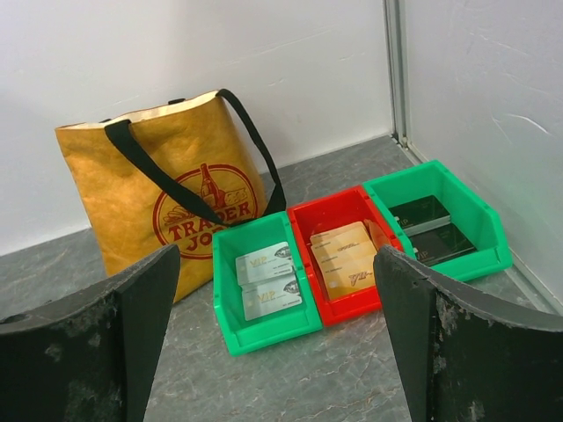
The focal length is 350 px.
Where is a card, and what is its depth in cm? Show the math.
Position in the image: (276, 294)
Endpoints: (265, 282), (274, 311)
Span in pixels = √((274 − 265)² + (311 − 282)²) = 30 px
Real span ≈ 4.7 cm
Depth = focal length × real span ÷ span in pixels = 350 × 4.7 ÷ 30 = 54.8 cm
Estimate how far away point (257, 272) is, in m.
0.53
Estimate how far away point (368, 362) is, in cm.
40.2
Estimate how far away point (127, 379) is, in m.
0.10
